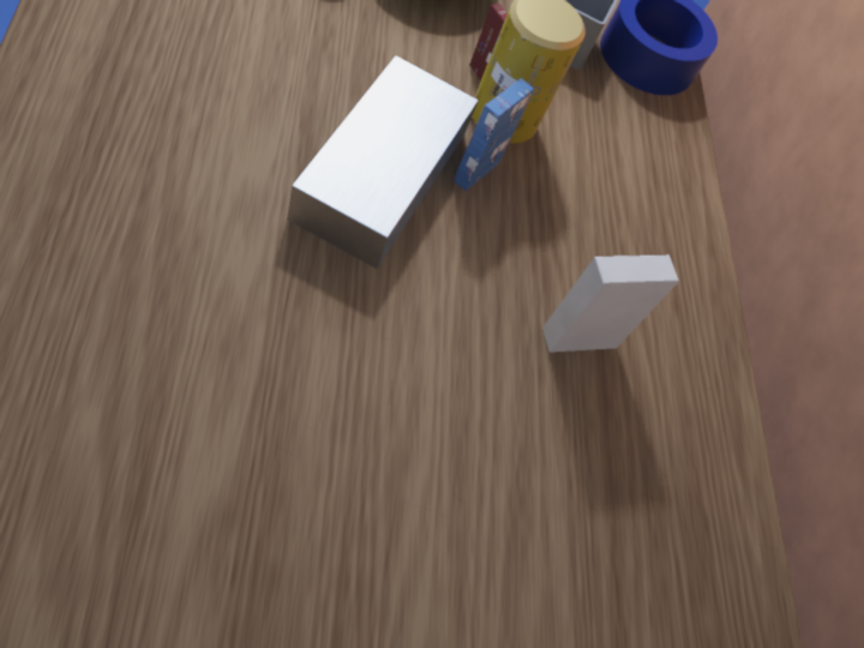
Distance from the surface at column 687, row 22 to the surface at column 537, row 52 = 11 inches
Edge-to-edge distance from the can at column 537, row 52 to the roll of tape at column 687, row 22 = 5 inches
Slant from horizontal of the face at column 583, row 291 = 90 degrees
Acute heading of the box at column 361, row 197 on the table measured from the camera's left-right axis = 65 degrees
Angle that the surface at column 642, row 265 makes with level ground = 0 degrees
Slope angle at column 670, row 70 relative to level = 90 degrees
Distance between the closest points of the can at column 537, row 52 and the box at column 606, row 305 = 8 inches
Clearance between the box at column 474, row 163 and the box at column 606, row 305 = 6 inches
